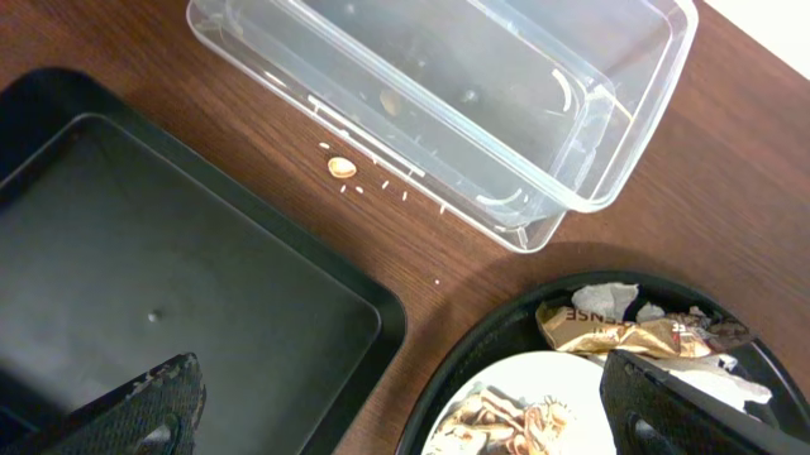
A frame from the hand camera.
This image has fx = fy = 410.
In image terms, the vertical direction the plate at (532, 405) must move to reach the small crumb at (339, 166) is up.
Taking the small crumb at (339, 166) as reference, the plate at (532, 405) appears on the right side in the photo.
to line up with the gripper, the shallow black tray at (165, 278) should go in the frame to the right.
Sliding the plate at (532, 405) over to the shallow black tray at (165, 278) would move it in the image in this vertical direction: up.
